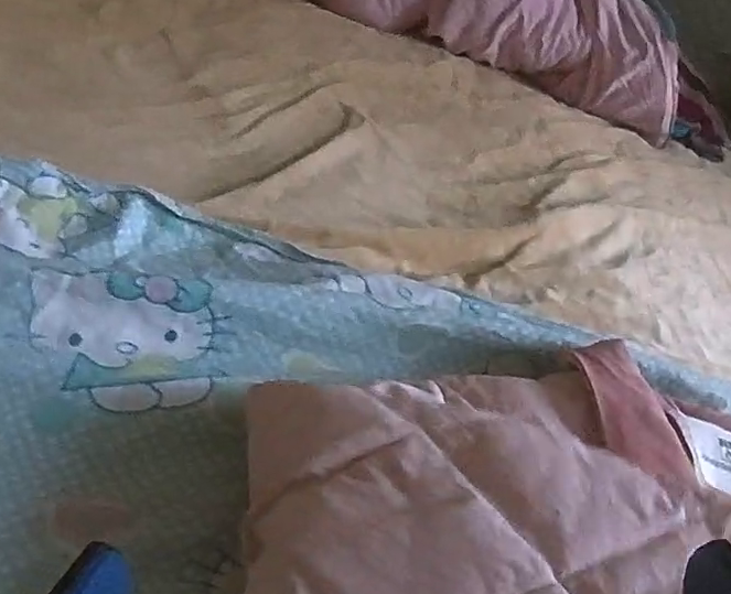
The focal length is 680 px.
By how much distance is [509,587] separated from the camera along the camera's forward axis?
0.645 feet

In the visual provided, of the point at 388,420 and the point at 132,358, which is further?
the point at 132,358

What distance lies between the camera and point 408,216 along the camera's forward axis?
0.553 m

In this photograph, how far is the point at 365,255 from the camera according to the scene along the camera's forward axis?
470 millimetres

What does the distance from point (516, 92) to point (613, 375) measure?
841 millimetres

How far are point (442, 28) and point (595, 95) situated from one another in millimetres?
291

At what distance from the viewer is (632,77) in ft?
3.502

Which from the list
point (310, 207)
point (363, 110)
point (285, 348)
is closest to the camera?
point (285, 348)

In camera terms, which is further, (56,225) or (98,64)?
(98,64)

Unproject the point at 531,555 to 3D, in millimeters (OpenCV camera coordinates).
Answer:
(55, 85, 207)

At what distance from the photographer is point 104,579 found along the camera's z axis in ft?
0.306

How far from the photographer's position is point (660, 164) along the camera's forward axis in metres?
1.063

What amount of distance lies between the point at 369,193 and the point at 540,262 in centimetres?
15.5

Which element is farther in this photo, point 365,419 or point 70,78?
point 70,78

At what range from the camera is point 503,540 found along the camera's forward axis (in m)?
0.210

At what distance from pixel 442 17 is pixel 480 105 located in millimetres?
275

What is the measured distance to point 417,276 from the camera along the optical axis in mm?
476

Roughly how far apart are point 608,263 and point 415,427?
43.1 cm

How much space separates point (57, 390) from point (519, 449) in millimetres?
200

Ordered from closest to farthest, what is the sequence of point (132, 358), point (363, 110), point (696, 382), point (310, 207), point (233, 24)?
point (132, 358), point (696, 382), point (310, 207), point (363, 110), point (233, 24)

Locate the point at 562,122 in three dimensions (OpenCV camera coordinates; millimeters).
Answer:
(308, -281, 1024)

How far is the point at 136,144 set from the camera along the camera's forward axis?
1.703 feet

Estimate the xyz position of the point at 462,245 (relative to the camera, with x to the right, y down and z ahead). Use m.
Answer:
(0.076, -0.041, 0.533)
